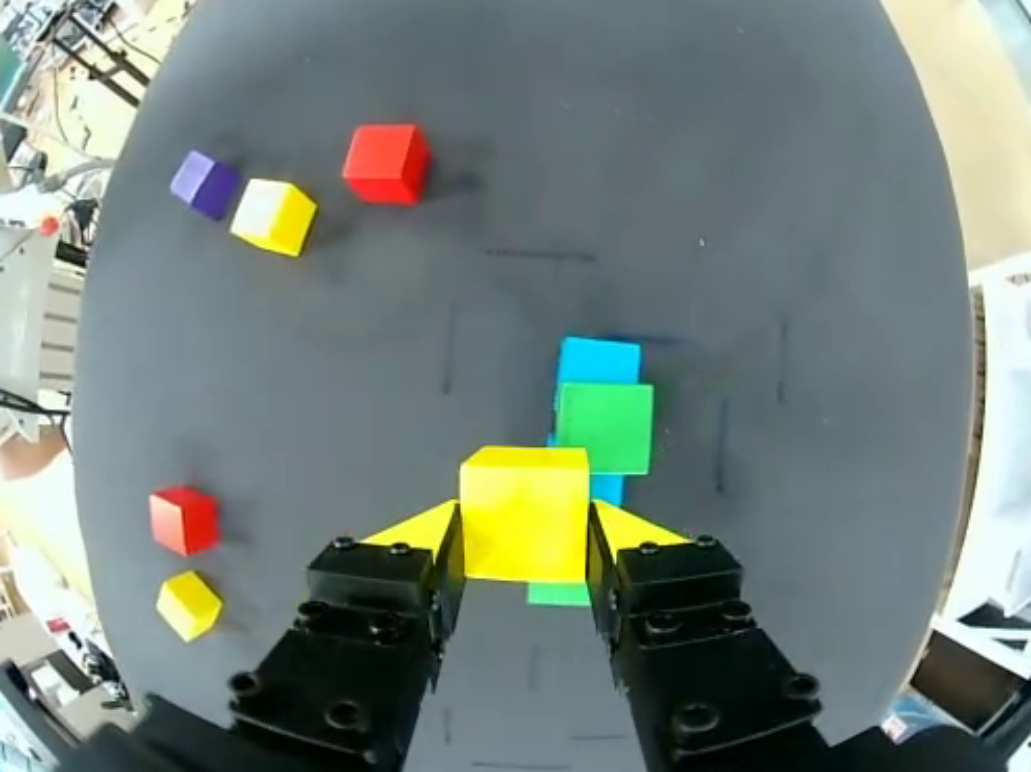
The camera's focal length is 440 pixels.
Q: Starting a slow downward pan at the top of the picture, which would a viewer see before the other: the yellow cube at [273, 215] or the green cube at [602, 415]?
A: The yellow cube.
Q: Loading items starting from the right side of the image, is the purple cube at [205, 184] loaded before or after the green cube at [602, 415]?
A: After.
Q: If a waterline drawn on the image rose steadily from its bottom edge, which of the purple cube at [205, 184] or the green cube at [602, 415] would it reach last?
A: The purple cube.
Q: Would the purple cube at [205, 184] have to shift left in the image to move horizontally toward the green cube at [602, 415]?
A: No.
